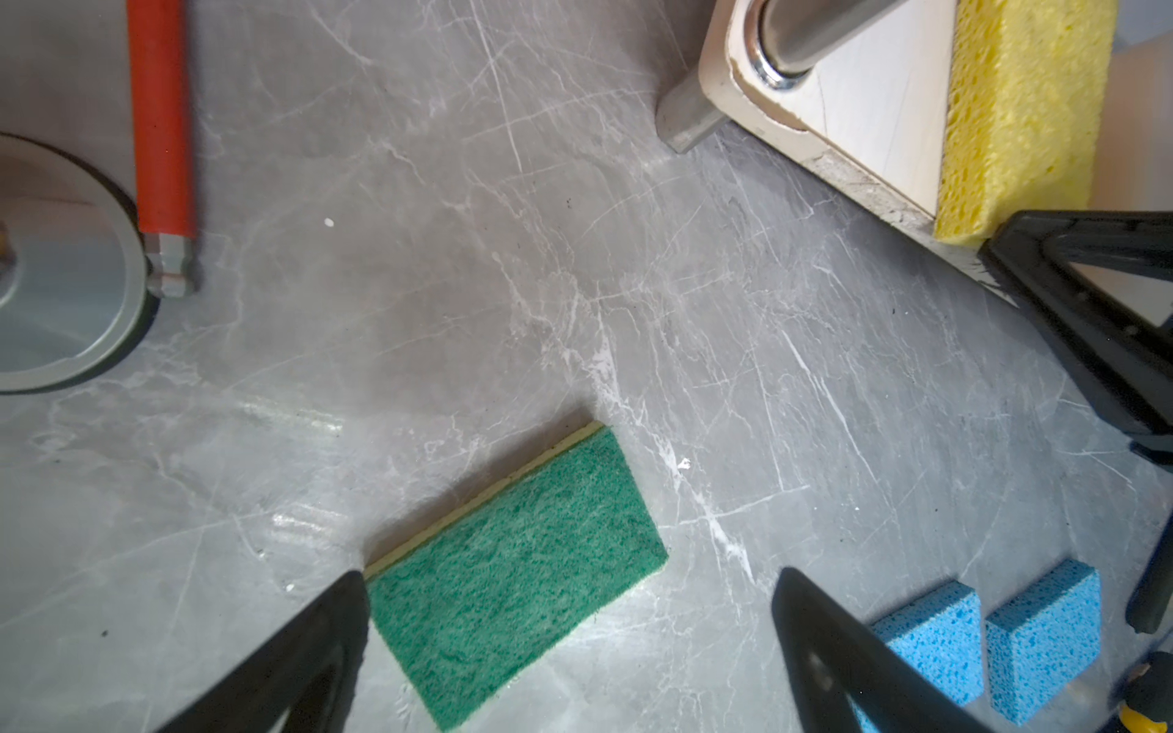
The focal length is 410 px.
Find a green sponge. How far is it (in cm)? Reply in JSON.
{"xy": [507, 573], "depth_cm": 16.8}
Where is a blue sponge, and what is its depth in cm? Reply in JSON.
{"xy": [1045, 630], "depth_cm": 31.4}
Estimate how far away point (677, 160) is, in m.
0.20
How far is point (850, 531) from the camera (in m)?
0.26
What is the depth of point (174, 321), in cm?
14.2
